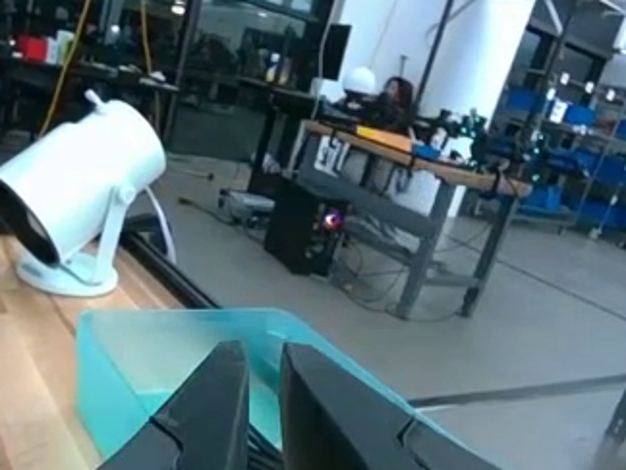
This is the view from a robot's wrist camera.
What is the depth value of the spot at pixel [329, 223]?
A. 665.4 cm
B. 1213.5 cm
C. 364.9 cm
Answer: C
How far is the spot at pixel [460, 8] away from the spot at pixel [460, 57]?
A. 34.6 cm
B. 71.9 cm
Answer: A
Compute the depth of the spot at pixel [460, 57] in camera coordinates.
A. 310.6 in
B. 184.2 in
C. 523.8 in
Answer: B
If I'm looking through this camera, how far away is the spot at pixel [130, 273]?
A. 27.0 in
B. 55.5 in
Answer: A
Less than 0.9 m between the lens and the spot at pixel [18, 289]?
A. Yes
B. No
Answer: A
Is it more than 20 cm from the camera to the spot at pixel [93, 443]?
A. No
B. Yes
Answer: B
